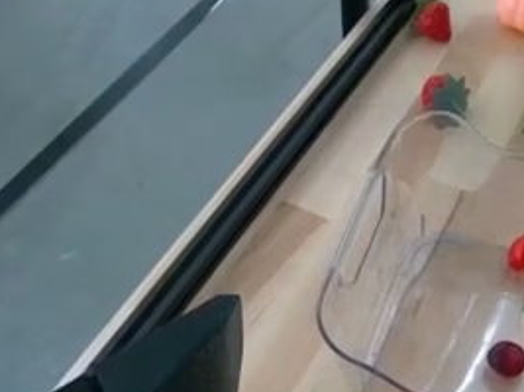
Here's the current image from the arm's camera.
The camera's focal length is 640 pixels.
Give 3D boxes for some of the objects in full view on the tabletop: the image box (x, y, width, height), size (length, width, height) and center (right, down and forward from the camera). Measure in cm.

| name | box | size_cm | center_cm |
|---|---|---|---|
| red and green toy | [420, 74, 49, 44] | [3.5, 2.3, 3.0] | [14.6, -7.8, 50.3] |

